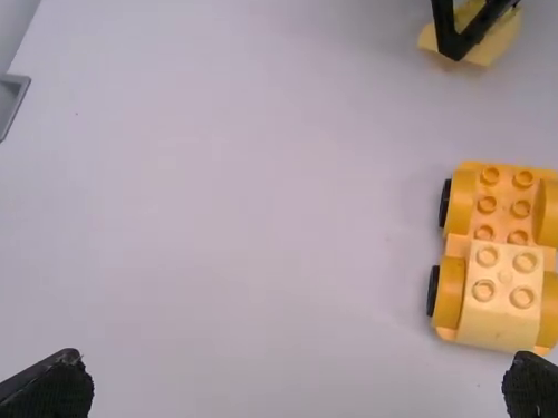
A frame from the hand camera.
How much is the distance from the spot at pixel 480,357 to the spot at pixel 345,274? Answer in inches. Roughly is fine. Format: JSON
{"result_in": 3}
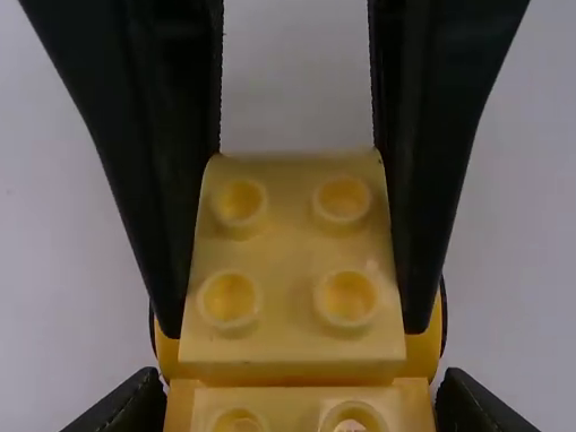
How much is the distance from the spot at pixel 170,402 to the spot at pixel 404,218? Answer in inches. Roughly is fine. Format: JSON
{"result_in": 2}
